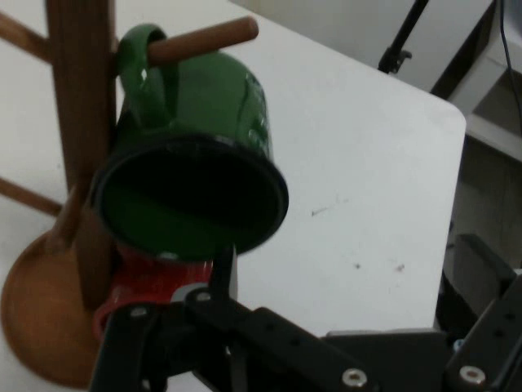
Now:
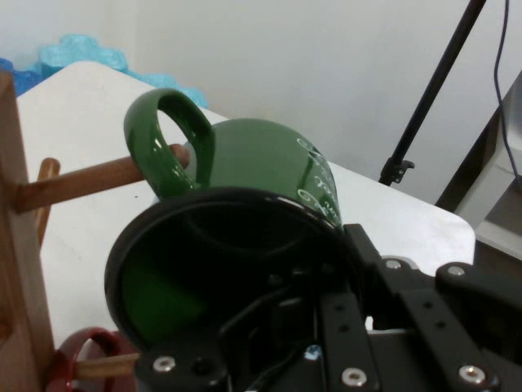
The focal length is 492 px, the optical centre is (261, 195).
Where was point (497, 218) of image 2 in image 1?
[485, 112]
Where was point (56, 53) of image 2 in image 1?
out of view
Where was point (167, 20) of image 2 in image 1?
out of view
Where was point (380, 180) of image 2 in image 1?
[379, 68]
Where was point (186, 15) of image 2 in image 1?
out of view
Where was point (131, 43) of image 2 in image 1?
out of view
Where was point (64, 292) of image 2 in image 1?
hidden
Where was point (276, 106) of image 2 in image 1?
out of view
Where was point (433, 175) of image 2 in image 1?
[427, 67]
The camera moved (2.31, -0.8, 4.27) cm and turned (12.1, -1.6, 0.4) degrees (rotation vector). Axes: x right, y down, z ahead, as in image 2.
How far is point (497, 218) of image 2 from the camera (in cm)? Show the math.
In image 1: (485, 112)
Lens distortion: small
With the camera's turn undone = (485, 112) rotated by (-12.1, 1.6, -0.4) degrees = (498, 215)
Disparity in y = 215 - 218 = -3 px, too small to triangulate
Depth by eye ≈ 127.7 cm
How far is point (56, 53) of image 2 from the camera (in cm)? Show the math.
In image 1: out of view, so can't triangulate
Depth by eye ≈ 86.1 cm
